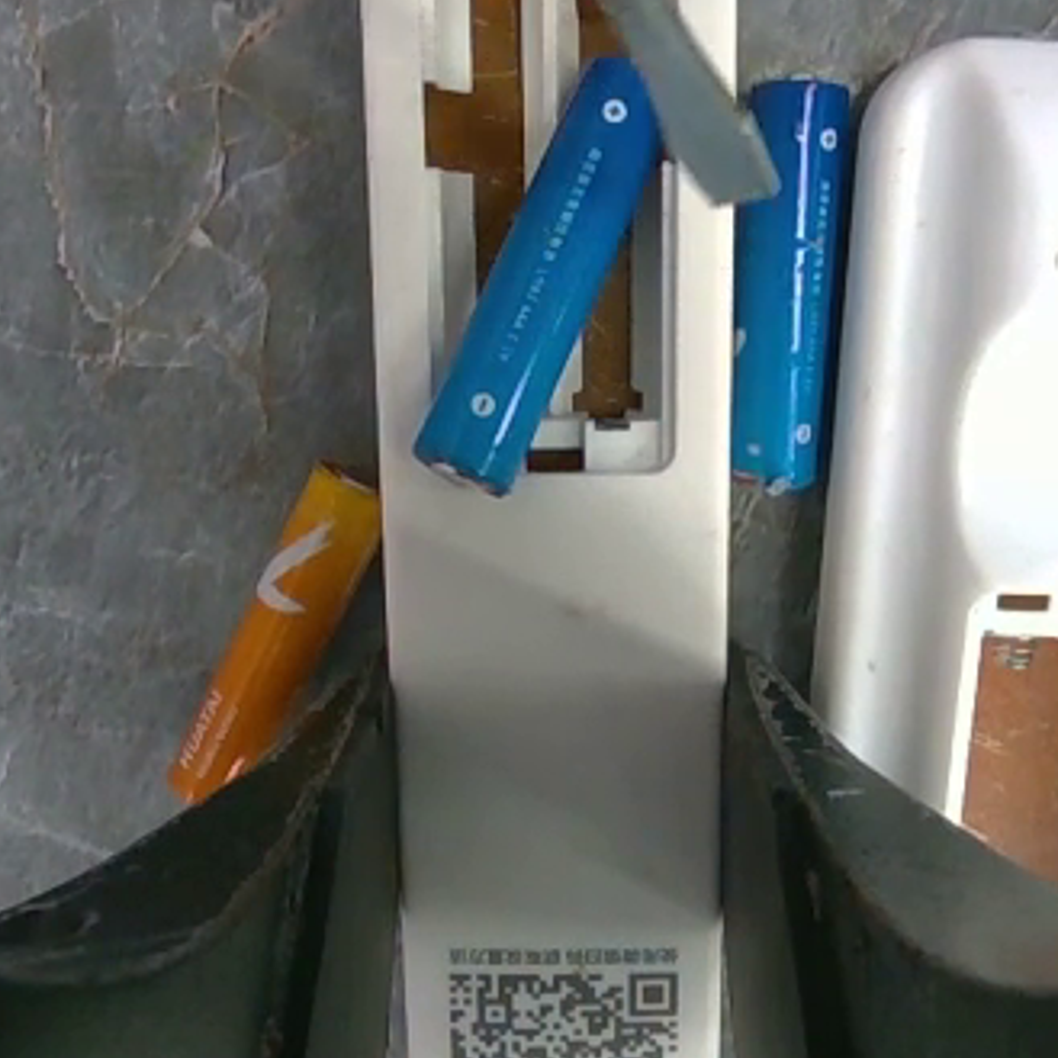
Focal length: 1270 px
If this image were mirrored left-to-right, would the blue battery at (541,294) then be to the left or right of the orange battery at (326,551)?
left
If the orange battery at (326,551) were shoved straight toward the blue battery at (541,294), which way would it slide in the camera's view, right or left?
right
